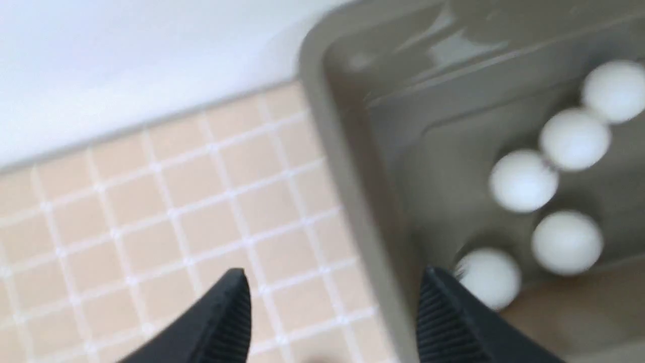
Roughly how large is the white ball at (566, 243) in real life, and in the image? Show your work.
Actual size ~ 4.1 cm
Opposite edges: (552, 272), (582, 213)
Apparent size = sqrt((582 - 552)**2 + (272 - 213)**2) = 66 px
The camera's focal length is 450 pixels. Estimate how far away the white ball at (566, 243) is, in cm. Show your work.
Distance = focal length * actual size / apparent size = 450 * 4.1 / 66 = 28.0 cm
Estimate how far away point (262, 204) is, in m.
0.339
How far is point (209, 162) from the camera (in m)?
0.346
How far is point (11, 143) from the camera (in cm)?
32.8
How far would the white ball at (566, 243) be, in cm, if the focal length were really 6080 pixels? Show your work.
Distance = focal length * actual size / apparent size = 6080 * 4.1 / 66 = 377.7 cm
